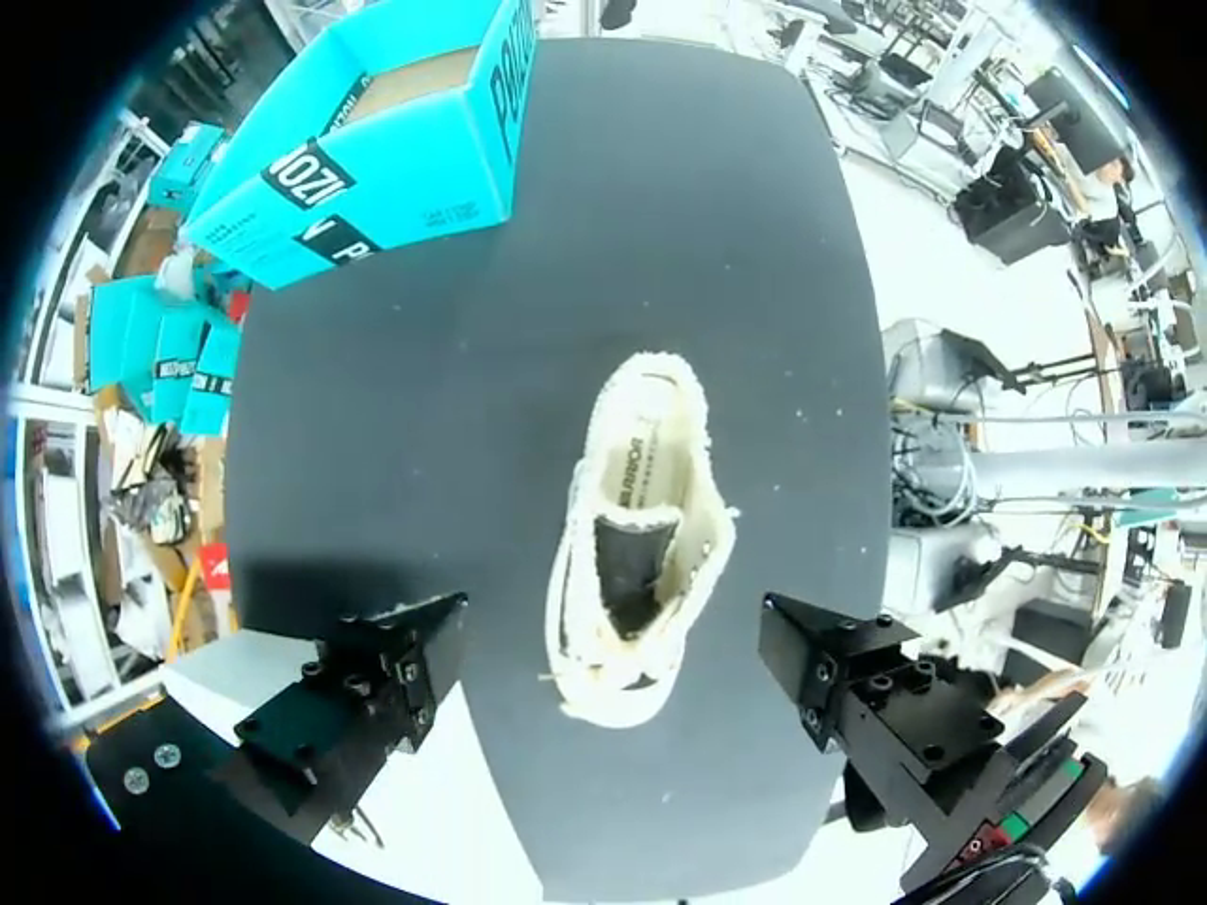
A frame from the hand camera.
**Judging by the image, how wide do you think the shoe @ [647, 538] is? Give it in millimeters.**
85 millimetres

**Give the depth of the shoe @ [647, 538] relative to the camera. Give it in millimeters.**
212 millimetres

